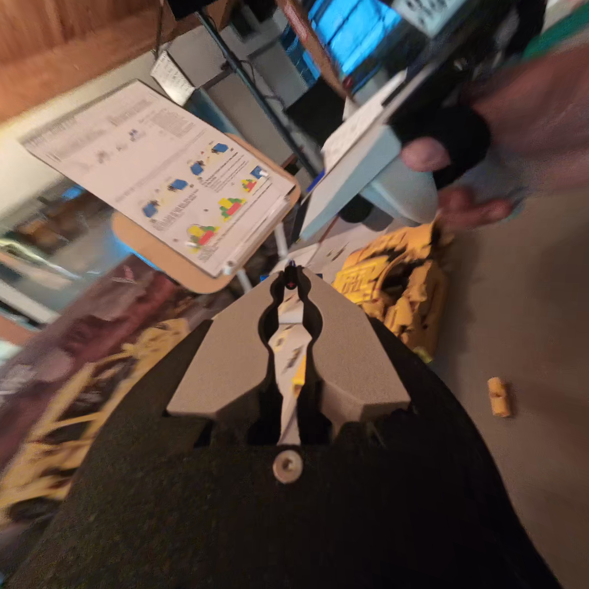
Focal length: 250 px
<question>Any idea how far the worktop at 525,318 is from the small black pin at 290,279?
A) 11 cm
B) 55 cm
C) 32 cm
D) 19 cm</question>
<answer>D</answer>
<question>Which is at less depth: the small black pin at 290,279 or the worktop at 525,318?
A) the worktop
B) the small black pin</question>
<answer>B</answer>
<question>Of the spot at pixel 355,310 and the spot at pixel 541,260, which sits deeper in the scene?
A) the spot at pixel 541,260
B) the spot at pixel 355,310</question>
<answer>A</answer>
